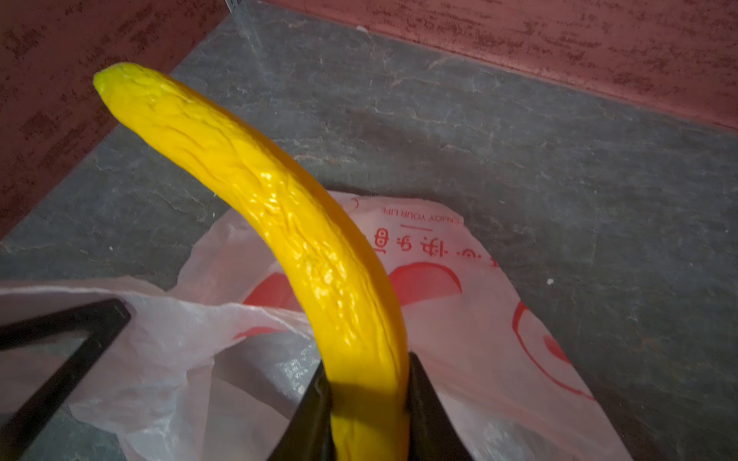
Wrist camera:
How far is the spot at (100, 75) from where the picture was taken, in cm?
Somewhere near 8.7cm.
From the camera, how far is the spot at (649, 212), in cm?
Estimated at 30.2cm.
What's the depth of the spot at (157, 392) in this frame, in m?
Approximately 0.165m.
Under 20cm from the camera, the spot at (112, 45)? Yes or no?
no
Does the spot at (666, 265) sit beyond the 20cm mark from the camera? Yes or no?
yes
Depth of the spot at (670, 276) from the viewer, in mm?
It's about 275mm away.
